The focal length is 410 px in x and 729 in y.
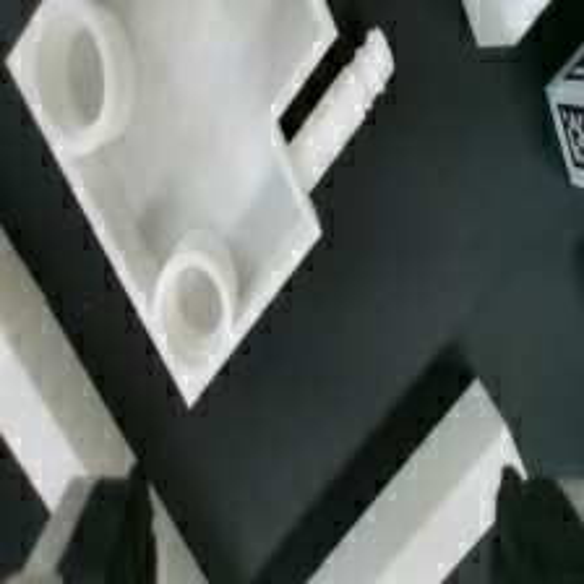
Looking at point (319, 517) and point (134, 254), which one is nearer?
point (134, 254)

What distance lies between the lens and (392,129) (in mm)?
189

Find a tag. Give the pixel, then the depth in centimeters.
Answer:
[567, 118], 18.3 centimeters

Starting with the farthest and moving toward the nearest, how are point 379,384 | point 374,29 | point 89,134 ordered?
point 379,384 → point 374,29 → point 89,134

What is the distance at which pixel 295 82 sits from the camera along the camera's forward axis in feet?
0.521

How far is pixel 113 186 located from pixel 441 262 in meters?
0.154

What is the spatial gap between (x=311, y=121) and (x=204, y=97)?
0.159 feet

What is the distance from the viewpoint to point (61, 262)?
0.193 meters

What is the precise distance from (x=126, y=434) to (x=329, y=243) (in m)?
0.115

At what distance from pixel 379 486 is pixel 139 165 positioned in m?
0.150

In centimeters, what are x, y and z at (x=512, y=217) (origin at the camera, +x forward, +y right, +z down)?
(19.8, 10.3, -1.9)

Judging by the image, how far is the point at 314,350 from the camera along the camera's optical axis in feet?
0.674

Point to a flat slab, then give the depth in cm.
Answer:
(183, 170), 18.8 cm

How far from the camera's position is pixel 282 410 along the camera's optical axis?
0.210 m

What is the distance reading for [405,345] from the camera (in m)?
0.207

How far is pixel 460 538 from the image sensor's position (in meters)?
0.189

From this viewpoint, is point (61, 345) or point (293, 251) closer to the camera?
point (293, 251)

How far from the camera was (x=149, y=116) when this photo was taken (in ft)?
0.602

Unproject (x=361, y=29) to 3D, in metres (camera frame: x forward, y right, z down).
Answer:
(0.181, 0.028, -0.064)
